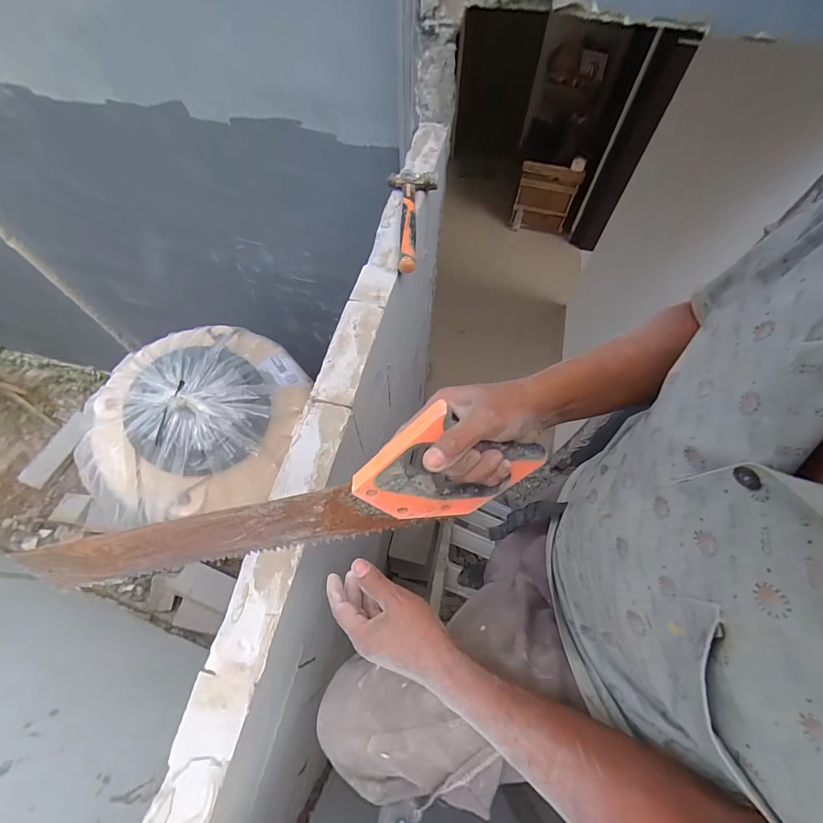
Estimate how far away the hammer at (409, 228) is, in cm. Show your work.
Edge pixels: (402, 170), (413, 271)
True size across the view ≈ 21.1 cm
Apparent size = sqrt((413 - 402)^2 + (271 - 170)^2) = 102 px
Focal length ≈ 400 px
Depth = focal length * true size / apparent size = 400 * 21.1 / 102 = 82.7 cm
